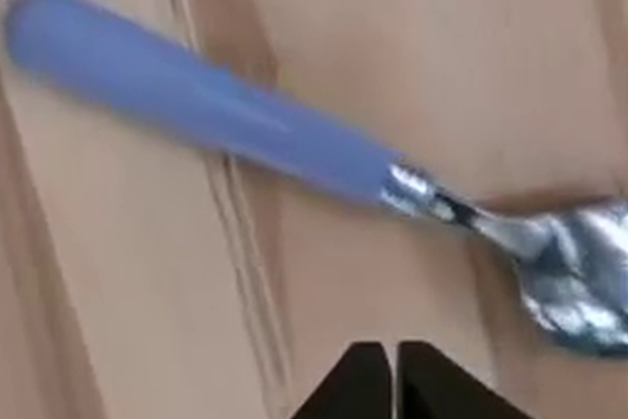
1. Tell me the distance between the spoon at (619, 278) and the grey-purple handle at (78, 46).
12.3 cm
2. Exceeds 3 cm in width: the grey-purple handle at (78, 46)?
no
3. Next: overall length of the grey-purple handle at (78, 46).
8.5 cm
